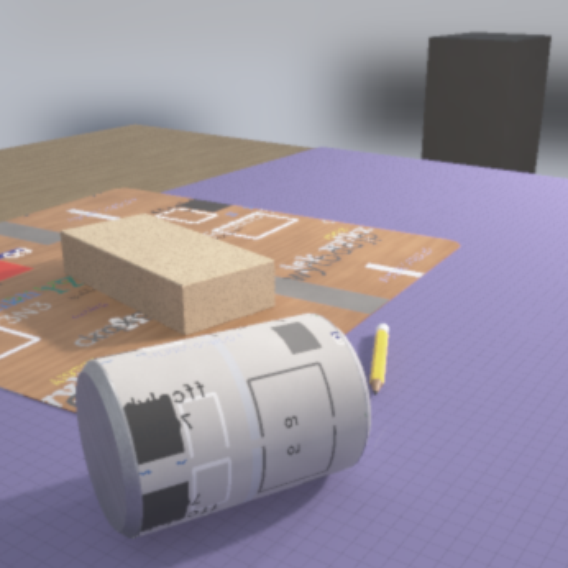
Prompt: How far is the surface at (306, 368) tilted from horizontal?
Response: 41°

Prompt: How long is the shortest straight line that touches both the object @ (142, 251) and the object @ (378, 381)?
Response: 81 mm

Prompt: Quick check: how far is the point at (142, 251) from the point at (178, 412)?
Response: 284 mm

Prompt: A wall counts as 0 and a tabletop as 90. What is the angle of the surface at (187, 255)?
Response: 90°

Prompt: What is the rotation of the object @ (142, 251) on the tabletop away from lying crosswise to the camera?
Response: 48°

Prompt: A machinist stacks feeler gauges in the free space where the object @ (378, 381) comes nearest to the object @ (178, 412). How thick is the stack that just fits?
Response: 54 mm

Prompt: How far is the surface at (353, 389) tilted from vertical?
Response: 28°

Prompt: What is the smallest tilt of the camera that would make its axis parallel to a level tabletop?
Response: 20°

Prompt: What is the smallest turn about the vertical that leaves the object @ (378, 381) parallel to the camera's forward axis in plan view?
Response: 9°

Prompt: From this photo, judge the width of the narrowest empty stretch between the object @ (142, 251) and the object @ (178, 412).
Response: 130 mm

